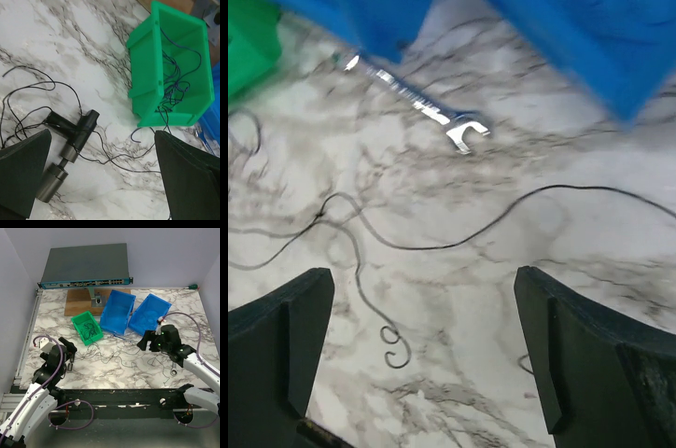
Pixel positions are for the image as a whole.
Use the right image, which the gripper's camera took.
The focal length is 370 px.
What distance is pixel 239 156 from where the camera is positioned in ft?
1.134

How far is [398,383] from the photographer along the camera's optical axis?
0.284 m

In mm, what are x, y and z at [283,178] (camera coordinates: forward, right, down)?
(324, -152, -41)

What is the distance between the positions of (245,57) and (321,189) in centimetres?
11.9

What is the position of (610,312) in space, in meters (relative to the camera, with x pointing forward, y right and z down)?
(0.094, 0.040, 0.023)

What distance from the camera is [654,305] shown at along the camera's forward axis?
213 millimetres

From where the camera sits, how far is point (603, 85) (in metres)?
0.168

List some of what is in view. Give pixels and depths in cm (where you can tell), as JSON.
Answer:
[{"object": "long wire", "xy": [419, 249]}, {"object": "small curl", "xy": [409, 353], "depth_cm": 27.9}]

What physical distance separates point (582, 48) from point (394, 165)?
153 mm

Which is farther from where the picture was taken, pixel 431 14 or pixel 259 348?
pixel 431 14

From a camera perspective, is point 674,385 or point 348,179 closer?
point 674,385

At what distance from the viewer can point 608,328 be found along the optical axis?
0.082 meters

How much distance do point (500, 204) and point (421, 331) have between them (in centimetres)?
11.2

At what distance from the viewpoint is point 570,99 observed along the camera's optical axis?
0.227m

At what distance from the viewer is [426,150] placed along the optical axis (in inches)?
10.49

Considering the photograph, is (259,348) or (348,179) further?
(348,179)

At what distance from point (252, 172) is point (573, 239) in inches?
11.55

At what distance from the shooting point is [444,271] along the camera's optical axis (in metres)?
0.265
